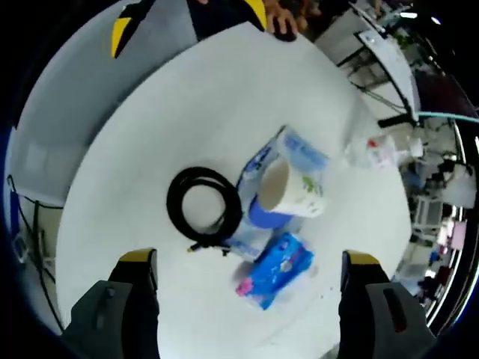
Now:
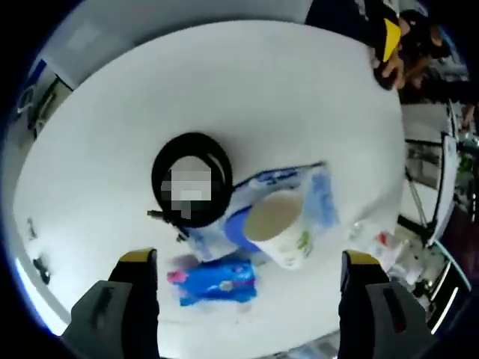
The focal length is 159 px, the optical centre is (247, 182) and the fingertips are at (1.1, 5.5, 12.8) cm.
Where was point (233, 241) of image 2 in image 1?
[266, 227]
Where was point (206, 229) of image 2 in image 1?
[239, 232]
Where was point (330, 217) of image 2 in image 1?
[319, 158]
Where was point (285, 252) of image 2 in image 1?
[302, 201]
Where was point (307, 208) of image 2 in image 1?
[297, 165]
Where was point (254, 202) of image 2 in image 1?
[258, 190]
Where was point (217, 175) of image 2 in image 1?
[217, 187]
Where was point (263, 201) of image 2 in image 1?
[262, 184]
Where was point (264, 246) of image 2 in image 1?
[284, 207]
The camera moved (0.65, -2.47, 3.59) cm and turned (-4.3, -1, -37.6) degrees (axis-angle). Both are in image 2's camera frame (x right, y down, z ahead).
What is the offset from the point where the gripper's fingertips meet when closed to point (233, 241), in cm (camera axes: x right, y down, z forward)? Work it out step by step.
Match in image 1: (266, 227)
Lens distortion: too large to triangulate
Estimated depth ≈ 20.4 cm
Right of the camera ≈ -1.8 cm
Down from the camera ≈ 8.1 cm
From the fingertips = (right, down, depth) - fingertips = (-1.8, 8.1, 20.4) - (1.1, 5.5, 12.8) = (-2.9, 2.6, 7.6) cm
Is that point where the fingertips would close? no
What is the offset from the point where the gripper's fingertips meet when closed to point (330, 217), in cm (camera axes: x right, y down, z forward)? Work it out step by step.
Match in image 1: (319, 158)
Lens distortion: too large to triangulate
Estimated depth ≈ 21.5 cm
Right of the camera ≈ 12.8 cm
Down from the camera ≈ 5.4 cm
From the fingertips = (right, down, depth) - fingertips = (12.8, 5.4, 21.5) - (1.1, 5.5, 12.8) = (11.7, -0.1, 8.7) cm
Is that point where the fingertips would close? no
